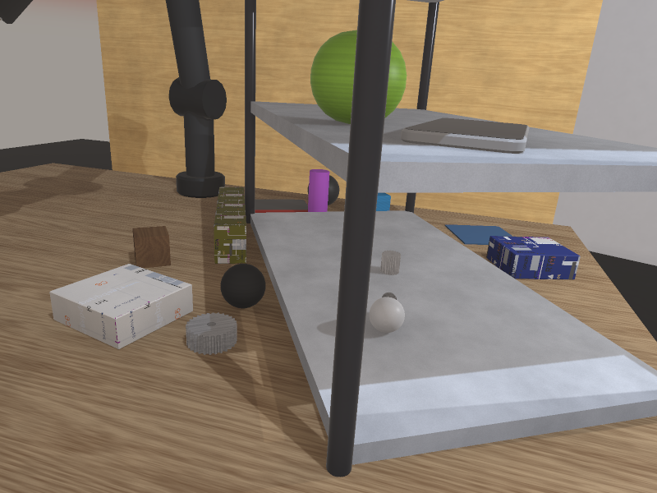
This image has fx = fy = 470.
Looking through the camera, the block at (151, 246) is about 529 millimetres away.
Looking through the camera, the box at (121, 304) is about 388 millimetres away.
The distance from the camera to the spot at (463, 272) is 538 millimetres.
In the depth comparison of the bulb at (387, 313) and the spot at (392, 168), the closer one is the spot at (392, 168).
